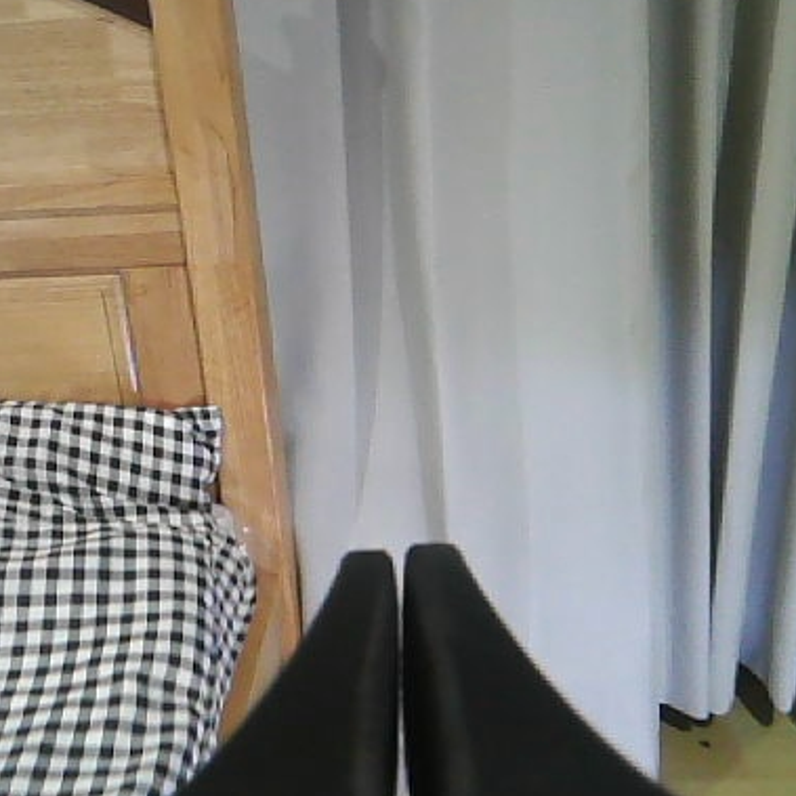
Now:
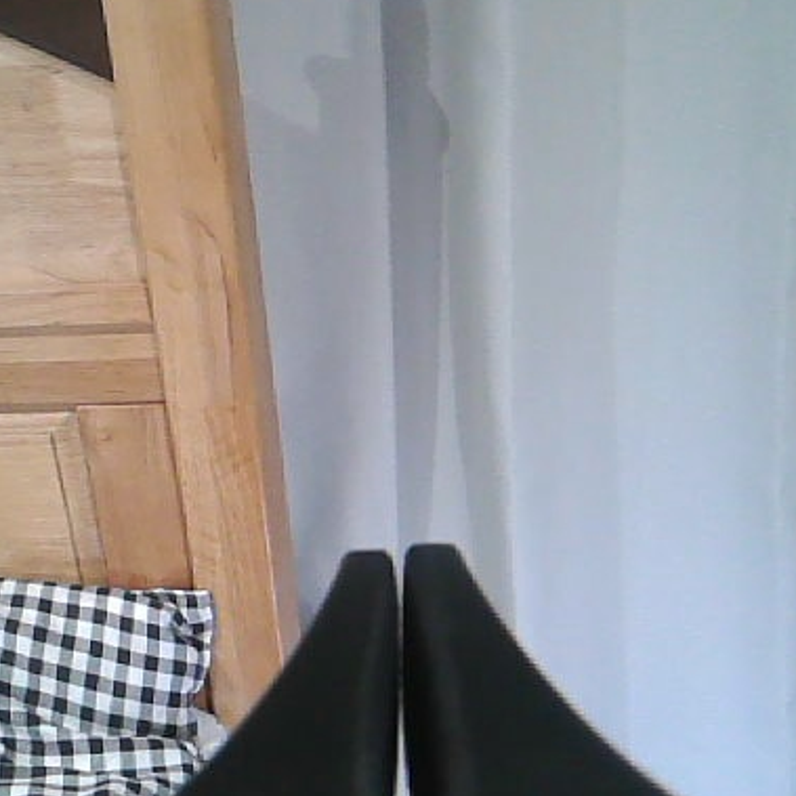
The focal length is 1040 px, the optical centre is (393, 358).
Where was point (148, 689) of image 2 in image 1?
[176, 475]
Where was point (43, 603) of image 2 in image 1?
[96, 416]
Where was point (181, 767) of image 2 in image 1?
[203, 524]
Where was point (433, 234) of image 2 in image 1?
[377, 148]
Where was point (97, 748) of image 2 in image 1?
[142, 512]
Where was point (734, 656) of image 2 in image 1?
[602, 458]
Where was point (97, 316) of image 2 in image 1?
[137, 200]
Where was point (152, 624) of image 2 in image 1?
[177, 431]
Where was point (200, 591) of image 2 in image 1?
[212, 406]
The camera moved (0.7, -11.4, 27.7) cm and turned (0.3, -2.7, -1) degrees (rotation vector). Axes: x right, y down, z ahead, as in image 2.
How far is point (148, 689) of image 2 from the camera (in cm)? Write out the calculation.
Same point in image 1: (176, 475)
Lens distortion: small
With the camera's turn undone = (176, 475) rotated by (-0.3, 2.7, 1) degrees = (225, 476)
Disparity in y = 476 − 689 = -213 px
Pixels from centre = 476 − 358 = 118 px
Depth = (focal length × move down − pixels from centre × move ahead) ÷ disparity = (1040 × (-11.4) − 118 × 27.7) ÷ (-213) = (-11856 − 3268.6) ÷ (-213) = -15124.6 ÷ (-213) = 71.0 cm
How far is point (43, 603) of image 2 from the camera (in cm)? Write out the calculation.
Same point in image 1: (96, 416)
Lens distortion: small
With the camera's turn undone = (96, 416) rotated by (-0.3, 2.7, 1) degrees = (147, 416)
Disparity in y = 416 − 603 = -187 px
Pixels from centre = 416 − 358 = 58 px
Depth = (focal length × move down − pixels from centre × move ahead) ÷ disparity = (1040 × (-11.4) − 58 × 27.7) ÷ (-187) = (-11856 − 1606.6) ÷ (-187) = -13462.6 ÷ (-187) = 72.0 cm
